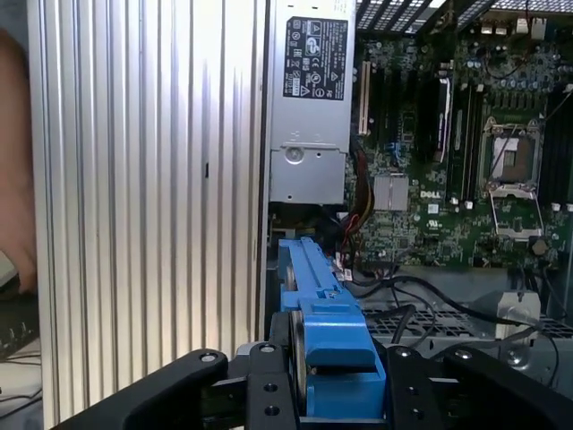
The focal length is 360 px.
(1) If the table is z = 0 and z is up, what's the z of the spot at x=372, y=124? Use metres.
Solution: 0.026 m
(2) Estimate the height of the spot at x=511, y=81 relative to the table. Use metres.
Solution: 0.033 m
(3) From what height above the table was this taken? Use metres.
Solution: 0.478 m
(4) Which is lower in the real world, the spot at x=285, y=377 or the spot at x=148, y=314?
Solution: the spot at x=148, y=314
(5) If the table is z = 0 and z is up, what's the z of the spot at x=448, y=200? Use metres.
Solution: 0.028 m
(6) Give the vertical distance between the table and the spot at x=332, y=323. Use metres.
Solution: 0.373 m
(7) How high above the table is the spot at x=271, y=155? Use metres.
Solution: 0.175 m
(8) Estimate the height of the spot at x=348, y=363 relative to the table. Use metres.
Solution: 0.382 m
